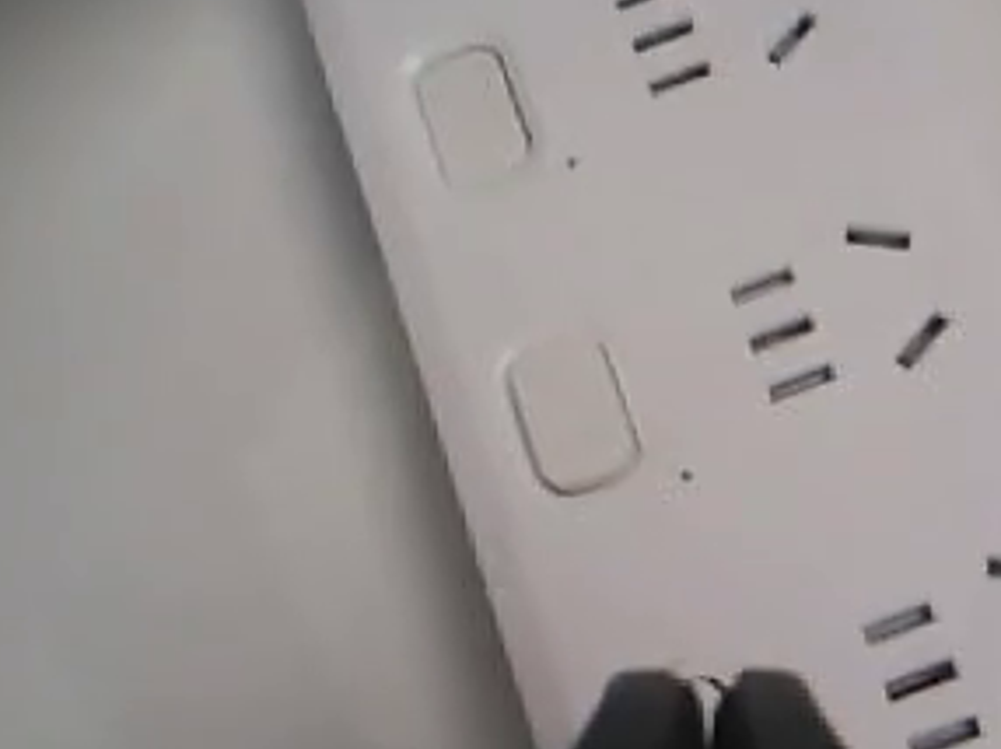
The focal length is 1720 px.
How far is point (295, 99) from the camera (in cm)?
24.8
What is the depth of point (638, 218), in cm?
20.5
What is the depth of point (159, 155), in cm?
24.9
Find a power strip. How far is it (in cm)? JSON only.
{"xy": [761, 379], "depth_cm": 19.6}
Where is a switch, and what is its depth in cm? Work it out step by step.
Pixel: (582, 439)
Edge pixels: (550, 345), (597, 488)
Apparent size = sqrt((597 - 550)**2 + (488 - 345)**2) = 151 px
True size ~ 1.8 cm
Depth = focal length * true size / apparent size = 1720 * 1.8 / 151 = 20.5 cm
